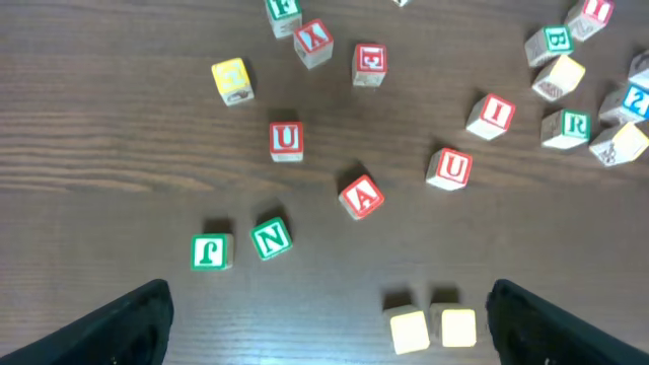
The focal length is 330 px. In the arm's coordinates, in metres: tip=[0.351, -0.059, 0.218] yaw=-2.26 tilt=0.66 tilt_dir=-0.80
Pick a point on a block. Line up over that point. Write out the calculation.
Block: at (362, 196)
Going straight down, the gripper lands at: (304, 264)
Gap right in the image ≈ 0.050 m
Gap up in the image ≈ 0.062 m
Image right, in the arm's axes = (cos(yaw), sin(yaw)) = (cos(-2.26), sin(-2.26)) = (-0.636, -0.772)
Image up, in the arm's axes = (-sin(yaw), cos(yaw)) = (0.772, -0.636)
Move = gap right × image right + gap up × image up = 0.050 × (-0.636, -0.772) + 0.062 × (0.772, -0.636) = (0.016, -0.078) m
New position = tip + move = (0.351, -0.059) + (0.016, -0.078) = (0.367, -0.137) m
Length of the move = √(0.016² + (-0.078)²) = 0.080 m
Lined up before moving (within 0.02 m)? 0.080 ≥ 0.02, so no
